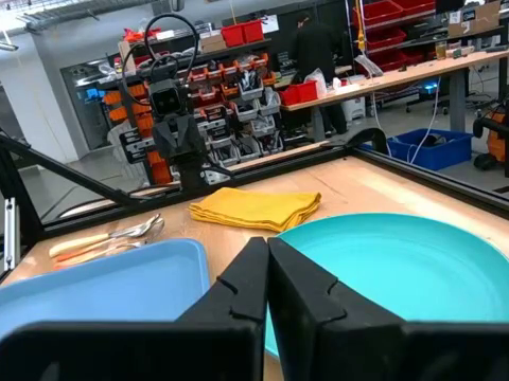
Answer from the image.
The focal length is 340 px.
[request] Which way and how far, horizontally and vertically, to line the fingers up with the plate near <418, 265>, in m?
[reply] right: 0.177 m / down: 0.132 m
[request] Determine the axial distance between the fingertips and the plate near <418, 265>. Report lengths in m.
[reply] around 0.198 m
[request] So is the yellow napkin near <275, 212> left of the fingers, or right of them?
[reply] right
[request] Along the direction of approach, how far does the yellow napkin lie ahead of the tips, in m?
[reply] around 0.385 m
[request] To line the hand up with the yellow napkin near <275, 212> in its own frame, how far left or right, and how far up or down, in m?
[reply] right: 0.057 m / down: 0.157 m
